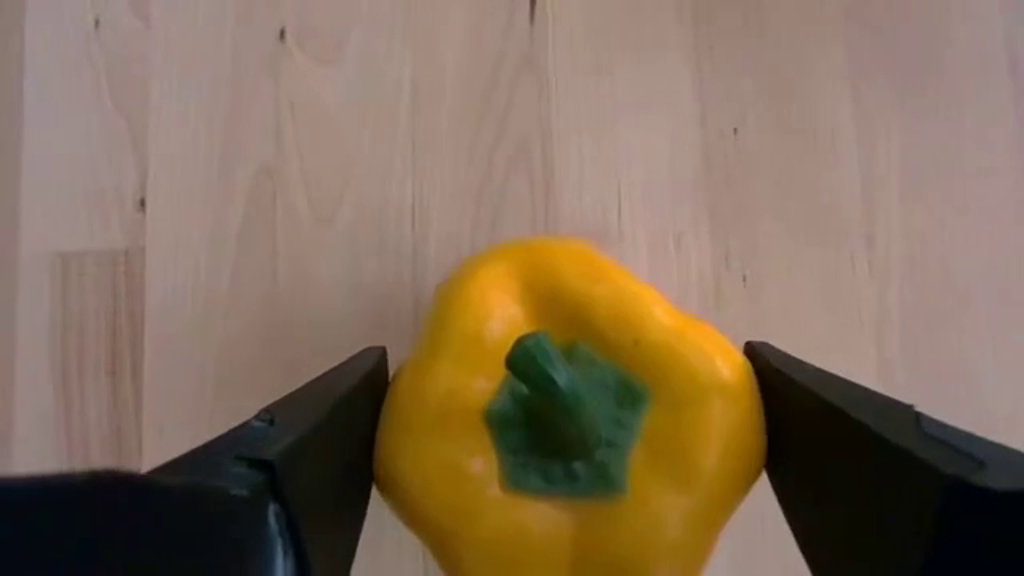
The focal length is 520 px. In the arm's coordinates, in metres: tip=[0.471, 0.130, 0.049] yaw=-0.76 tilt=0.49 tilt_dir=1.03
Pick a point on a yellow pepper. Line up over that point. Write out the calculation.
Yellow pepper: at (570, 455)
Spot straight below the gripper: (562, 377)
Error right in the image ≈ 0.001 m
Error up in the image ≈ -0.010 m
Image right, in the arm's axes = (cos(yaw), sin(yaw)) = (cos(-0.76), sin(-0.76)) = (0.725, -0.689)
Image up, in the arm's axes = (-sin(yaw), cos(yaw)) = (0.689, 0.725)
Move = error right × image right + error up × image up = 0.001 × (0.725, -0.689) + (-0.010) × (0.689, 0.725) = (-0.006, -0.008) m
Target = tip + move = (0.471, 0.130) + (-0.006, -0.008) = (0.465, 0.122) m
Distance to move = √((-0.006)² + (-0.008)²) = 0.010 m
Lined up before the move (within 0.02 m)? 0.010 < 0.02, so yes
